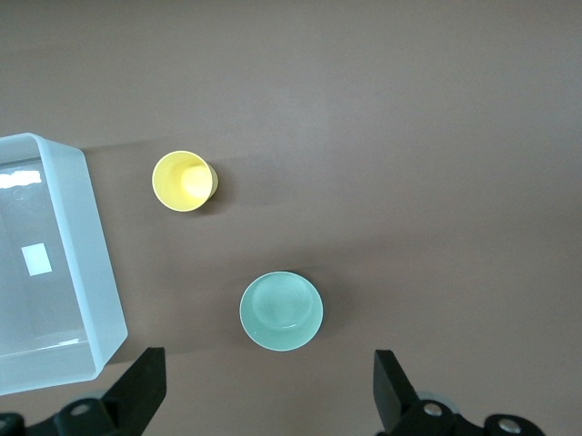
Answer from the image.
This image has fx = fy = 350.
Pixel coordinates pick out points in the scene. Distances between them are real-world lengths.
<question>How far would I have to move to get from the spot at (448,19) to the spot at (447,349) in a straight line? A rough figure will do. Reply in plain English.</question>
<answer>0.50 m or so.</answer>
<question>Camera distance of the spot at (195,116)? A rough figure will do. Reply in plain English.</question>
<answer>Estimated at 0.52 m.</answer>
<question>Distance between the spot at (124,336) and the spot at (92,22) please
A rough figure will do. Reply in plain English.</question>
<answer>That's roughly 0.47 m.</answer>
<question>What is the distance between the camera and the spot at (447,349)? A rough figure will do. Reply in plain English.</question>
<answer>Close to 0.56 m.</answer>
<question>Could you estimate how far the spot at (92,22) is from the camera? A rough figure will do. Reply in plain English.</question>
<answer>The camera is 0.50 m from the spot at (92,22).</answer>
<question>how far is the spot at (150,96) from the spot at (195,116) in real life
A rough figure will do. Reply in plain English.</question>
<answer>About 0.07 m, straight-line.</answer>
<question>What is the depth value of the spot at (150,96)? A rough figure will do. Reply in plain English.</question>
<answer>Its depth is about 0.51 m.</answer>
